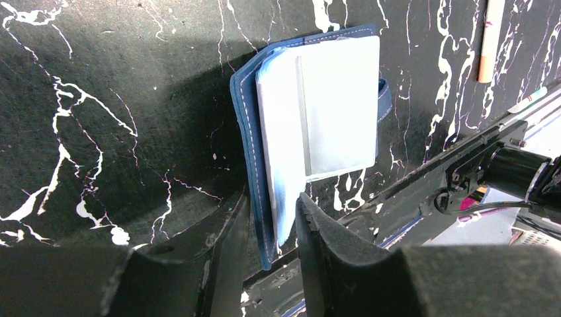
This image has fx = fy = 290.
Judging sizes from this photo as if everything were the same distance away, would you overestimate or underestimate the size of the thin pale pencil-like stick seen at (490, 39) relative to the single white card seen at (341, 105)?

Underestimate.

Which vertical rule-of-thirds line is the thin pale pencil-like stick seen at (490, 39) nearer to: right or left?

Right.

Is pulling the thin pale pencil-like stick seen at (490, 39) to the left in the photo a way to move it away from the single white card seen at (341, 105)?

No.

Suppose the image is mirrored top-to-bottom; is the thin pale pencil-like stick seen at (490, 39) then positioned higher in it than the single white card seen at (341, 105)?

No.

